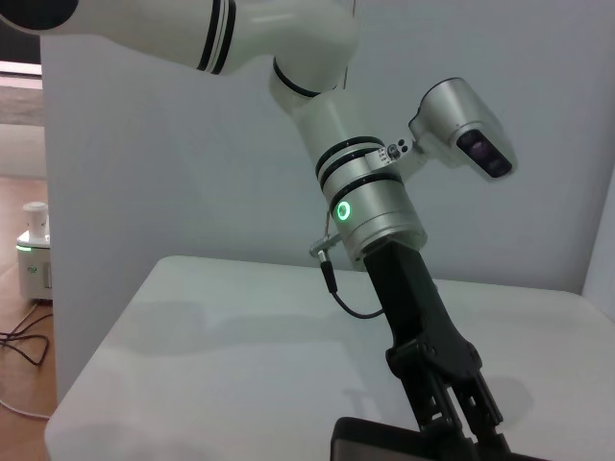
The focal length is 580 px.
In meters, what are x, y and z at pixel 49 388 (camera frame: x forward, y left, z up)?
(1.419, 0.639, -0.376)

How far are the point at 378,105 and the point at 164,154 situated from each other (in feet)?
0.889

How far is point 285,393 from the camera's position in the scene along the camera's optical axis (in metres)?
0.505

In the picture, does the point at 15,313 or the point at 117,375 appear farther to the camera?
the point at 15,313

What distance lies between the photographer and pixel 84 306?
2.607 ft

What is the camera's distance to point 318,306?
67.6cm

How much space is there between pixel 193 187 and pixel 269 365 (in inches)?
11.47

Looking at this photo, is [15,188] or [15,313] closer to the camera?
[15,313]

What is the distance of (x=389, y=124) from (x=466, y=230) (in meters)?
0.183

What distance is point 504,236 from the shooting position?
79.1 centimetres

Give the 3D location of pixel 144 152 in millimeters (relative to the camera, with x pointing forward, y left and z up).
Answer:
(722, 210, 100)

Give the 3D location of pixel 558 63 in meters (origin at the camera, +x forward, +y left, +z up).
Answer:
(0.716, -0.298, 0.206)

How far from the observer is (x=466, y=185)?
2.504 feet

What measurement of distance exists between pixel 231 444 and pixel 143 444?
0.205 feet

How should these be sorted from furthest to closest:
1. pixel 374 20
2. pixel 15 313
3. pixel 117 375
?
pixel 15 313
pixel 374 20
pixel 117 375

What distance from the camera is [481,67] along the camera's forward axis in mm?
711

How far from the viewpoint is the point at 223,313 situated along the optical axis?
62.6 cm

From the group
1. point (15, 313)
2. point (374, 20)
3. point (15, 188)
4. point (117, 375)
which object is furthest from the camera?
point (15, 188)

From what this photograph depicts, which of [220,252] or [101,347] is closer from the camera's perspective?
[101,347]

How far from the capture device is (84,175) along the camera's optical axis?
2.399 ft

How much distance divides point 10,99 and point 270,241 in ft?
11.766

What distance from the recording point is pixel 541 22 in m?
0.698

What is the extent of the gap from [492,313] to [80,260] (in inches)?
21.02
